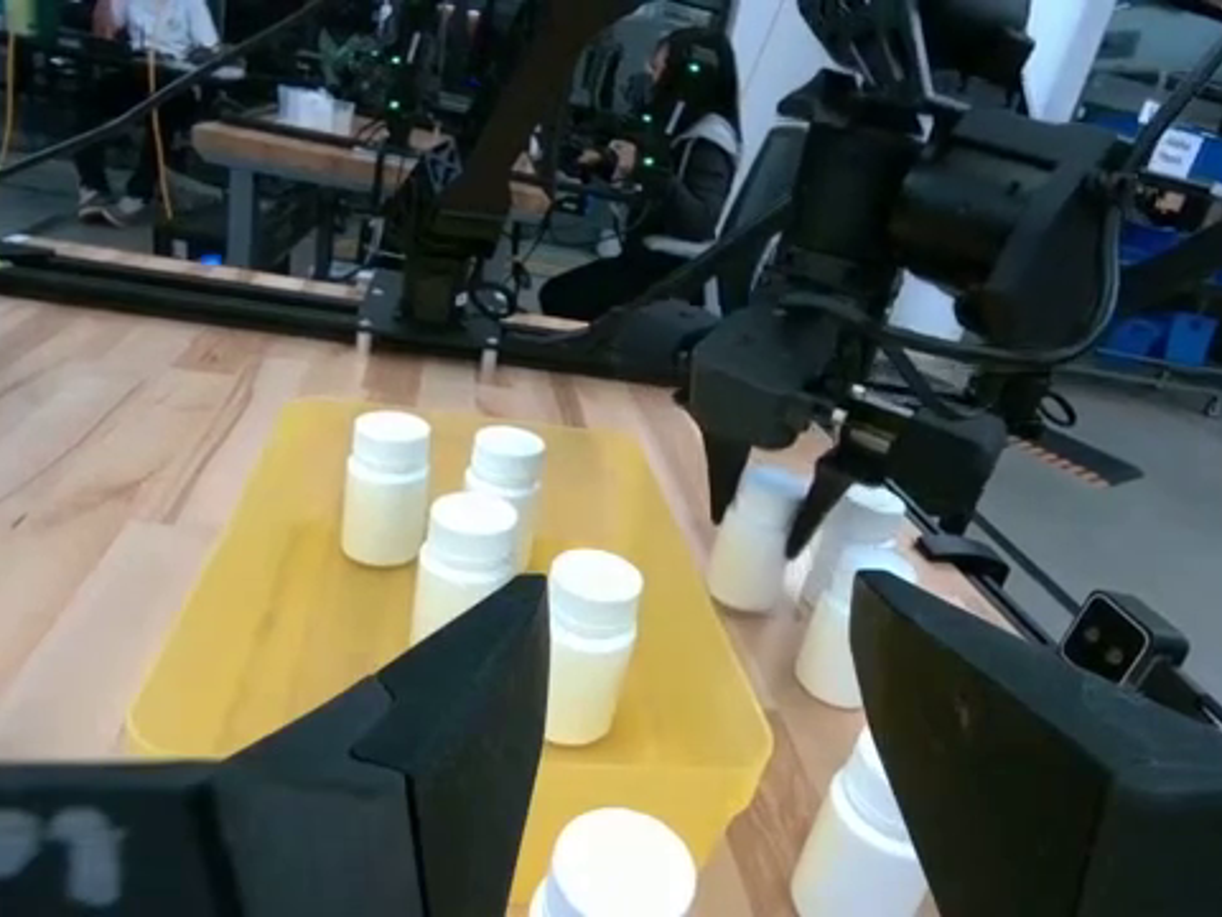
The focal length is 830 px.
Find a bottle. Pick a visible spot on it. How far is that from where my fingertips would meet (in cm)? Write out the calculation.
Where the fingertips would meet: pixel (711, 610), depth ≈ 11.0 cm
Bottle: pixel (388, 467), depth ≈ 39.2 cm
Forward = object depth - fingertip depth = 39.2 - 11.0 = 28.2 cm
Right of the fingertips ≈ -12.7 cm
Down from the fingertips ≈ -1.8 cm
Straight-line distance = √(forward² + right² + down²) = √(28.2² + (-12.7)² + (-1.8)²) = 31.0 cm
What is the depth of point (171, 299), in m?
0.674
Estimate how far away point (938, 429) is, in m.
0.345
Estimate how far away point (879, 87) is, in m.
0.309
